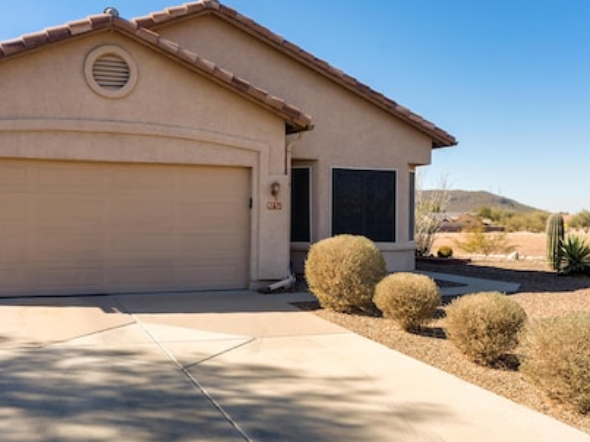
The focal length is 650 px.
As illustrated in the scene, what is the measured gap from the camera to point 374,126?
623 inches

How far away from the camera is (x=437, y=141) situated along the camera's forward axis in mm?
16469

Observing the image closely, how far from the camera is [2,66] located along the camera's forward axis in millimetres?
10704

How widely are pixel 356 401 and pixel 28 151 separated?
7.61 metres

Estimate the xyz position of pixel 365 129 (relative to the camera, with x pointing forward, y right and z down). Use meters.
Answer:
(15.73, 1.70, -2.22)

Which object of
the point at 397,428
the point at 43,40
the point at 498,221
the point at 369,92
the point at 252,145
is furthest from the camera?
the point at 498,221

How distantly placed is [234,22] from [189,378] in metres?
10.4

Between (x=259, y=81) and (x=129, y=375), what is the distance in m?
9.97

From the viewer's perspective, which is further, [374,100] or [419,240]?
[419,240]

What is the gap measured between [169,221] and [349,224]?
191 inches

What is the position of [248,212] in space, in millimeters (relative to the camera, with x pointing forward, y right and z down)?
(12813, -927, -161)

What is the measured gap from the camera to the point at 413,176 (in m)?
16.8

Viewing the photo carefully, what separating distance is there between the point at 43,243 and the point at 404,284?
6298 mm

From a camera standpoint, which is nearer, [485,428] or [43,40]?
[485,428]

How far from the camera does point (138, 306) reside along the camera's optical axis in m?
10.7

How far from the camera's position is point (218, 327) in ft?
30.6

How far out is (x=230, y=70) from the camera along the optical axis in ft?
48.9

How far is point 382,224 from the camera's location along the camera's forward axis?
52.0 ft

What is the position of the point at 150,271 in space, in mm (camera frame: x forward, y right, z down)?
(12114, -2712, 943)

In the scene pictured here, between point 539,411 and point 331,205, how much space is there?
9.54 metres

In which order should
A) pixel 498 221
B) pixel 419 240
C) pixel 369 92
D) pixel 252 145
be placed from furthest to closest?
pixel 498 221 > pixel 419 240 > pixel 369 92 > pixel 252 145

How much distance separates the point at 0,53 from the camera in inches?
408
